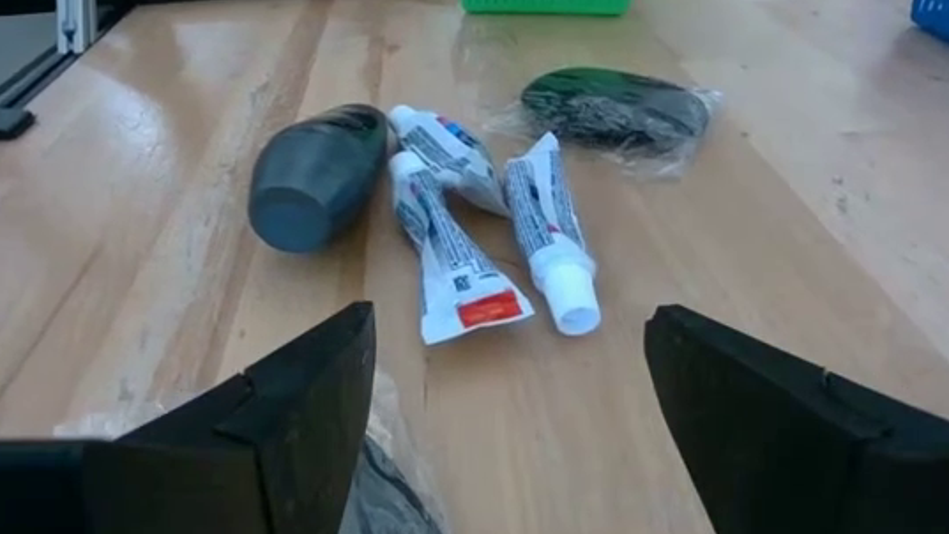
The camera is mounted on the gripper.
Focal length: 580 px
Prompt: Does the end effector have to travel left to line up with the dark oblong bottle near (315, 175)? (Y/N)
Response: Y

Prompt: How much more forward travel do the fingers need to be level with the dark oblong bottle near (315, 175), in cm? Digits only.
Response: 10.8

